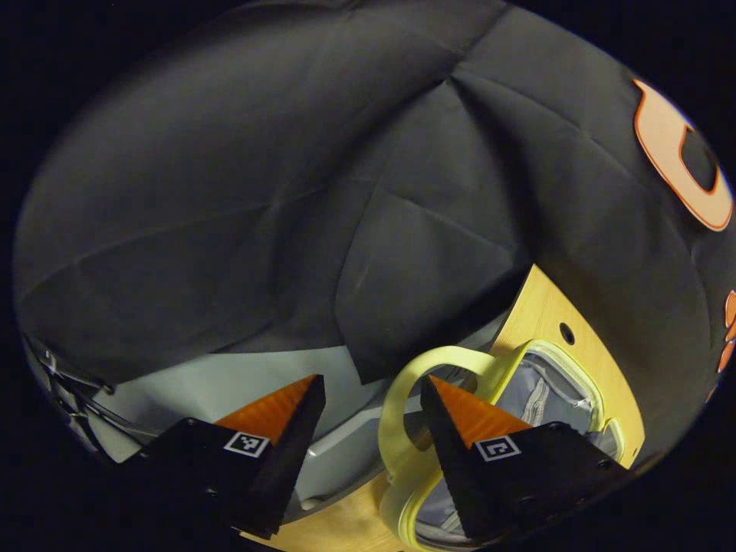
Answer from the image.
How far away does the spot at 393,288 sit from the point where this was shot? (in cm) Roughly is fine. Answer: 67
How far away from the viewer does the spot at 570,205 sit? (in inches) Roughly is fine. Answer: 14
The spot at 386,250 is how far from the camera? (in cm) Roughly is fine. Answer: 61
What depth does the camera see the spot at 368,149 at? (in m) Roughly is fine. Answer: 0.42
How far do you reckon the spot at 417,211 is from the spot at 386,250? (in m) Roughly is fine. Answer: 0.14
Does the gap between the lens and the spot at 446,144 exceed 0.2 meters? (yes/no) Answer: Yes.
